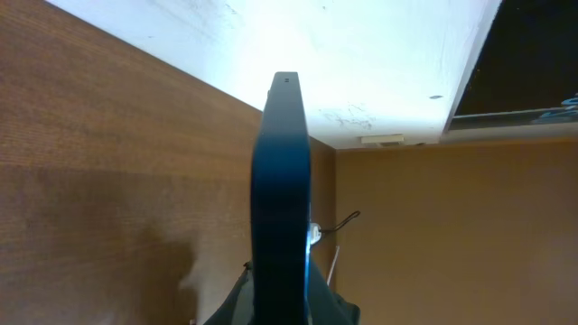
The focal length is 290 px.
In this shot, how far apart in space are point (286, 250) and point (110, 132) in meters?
0.325

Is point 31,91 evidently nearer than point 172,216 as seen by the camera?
Yes

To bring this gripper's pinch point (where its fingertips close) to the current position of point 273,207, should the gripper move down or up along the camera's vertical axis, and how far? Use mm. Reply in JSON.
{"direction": "up", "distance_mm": 25}

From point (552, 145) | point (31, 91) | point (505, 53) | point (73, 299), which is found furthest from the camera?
point (552, 145)

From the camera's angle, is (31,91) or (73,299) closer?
(31,91)

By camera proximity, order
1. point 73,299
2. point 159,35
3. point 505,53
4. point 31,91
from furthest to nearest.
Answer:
1. point 505,53
2. point 159,35
3. point 73,299
4. point 31,91

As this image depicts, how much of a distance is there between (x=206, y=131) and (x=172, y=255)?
0.188m

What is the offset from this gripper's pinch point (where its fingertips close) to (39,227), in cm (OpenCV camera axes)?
(-21.9, 2.3, 16.0)

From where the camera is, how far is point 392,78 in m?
0.453

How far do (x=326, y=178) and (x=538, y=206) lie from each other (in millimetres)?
640

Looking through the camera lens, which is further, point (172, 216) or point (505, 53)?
point (505, 53)

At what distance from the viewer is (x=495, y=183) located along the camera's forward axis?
92.0 centimetres

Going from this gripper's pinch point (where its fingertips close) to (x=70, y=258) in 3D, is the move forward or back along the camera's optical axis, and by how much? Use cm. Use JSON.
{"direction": "forward", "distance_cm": 18.1}

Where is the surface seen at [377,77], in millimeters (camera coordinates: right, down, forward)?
(135, -132, 450)

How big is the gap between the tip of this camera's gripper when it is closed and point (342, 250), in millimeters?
1056

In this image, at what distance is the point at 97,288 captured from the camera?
29.8 centimetres

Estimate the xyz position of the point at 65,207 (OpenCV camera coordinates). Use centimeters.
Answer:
(-21.2, 4.2, 27.4)

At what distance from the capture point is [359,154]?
112.5cm

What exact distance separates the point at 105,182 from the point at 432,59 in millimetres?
422

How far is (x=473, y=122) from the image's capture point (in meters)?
0.876

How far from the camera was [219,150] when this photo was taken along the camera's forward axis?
19.27 inches

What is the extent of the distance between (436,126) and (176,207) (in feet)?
2.198

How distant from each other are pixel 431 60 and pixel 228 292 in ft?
1.550

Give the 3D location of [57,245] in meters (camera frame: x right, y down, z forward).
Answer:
(-0.214, 0.075, 0.267)

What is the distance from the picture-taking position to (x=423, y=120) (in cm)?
70.3

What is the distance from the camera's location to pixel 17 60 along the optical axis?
245mm

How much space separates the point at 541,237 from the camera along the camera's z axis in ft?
2.800
